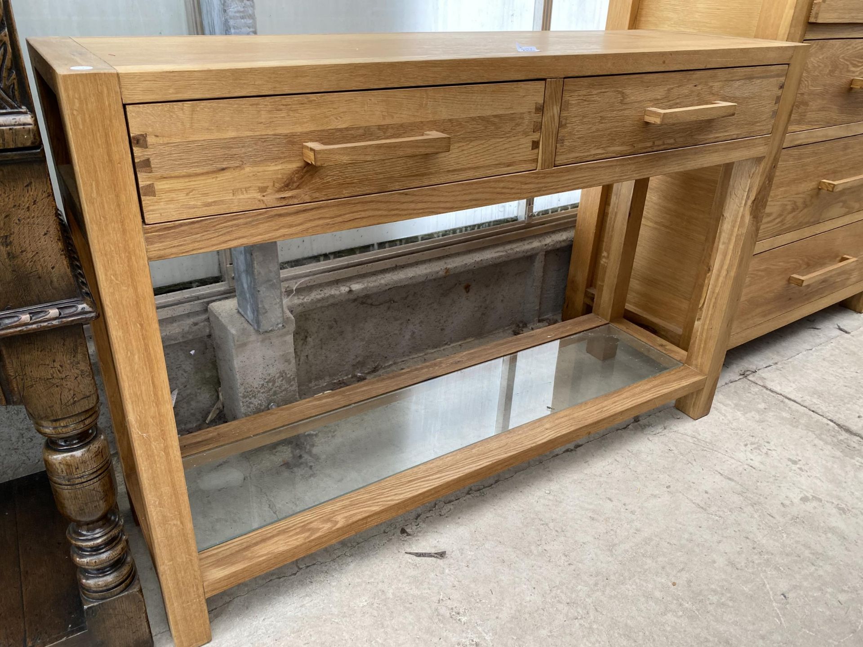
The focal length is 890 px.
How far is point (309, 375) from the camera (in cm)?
188.0
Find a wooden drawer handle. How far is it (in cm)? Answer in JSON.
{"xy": [375, 149], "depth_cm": 105.0}
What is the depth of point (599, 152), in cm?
127.4
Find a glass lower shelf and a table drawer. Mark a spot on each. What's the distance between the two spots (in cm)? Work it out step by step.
Glass lower shelf: pixel (407, 428), depth ≈ 159.0 cm
Table drawer: pixel (323, 122), depth ≈ 104.1 cm
Difference across the image ≈ 42.9 cm
Depth difference = 159.0 - 104.1 = 54.9 cm
Distance = √(difference across the image² + depth difference²) = √(42.9² + 54.9²) = 69.7 cm
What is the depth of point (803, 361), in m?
2.087
